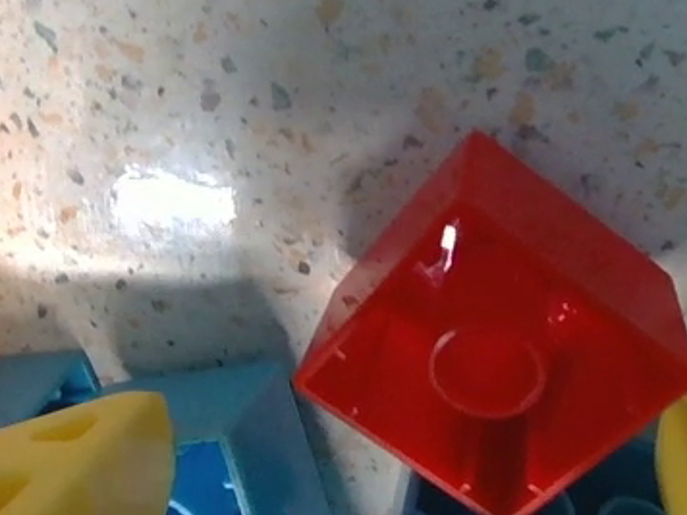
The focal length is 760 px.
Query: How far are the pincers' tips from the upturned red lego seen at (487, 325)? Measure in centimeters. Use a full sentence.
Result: From the fingertips, the distance to the upturned red lego seen at (487, 325) comes to 1.8 centimeters.
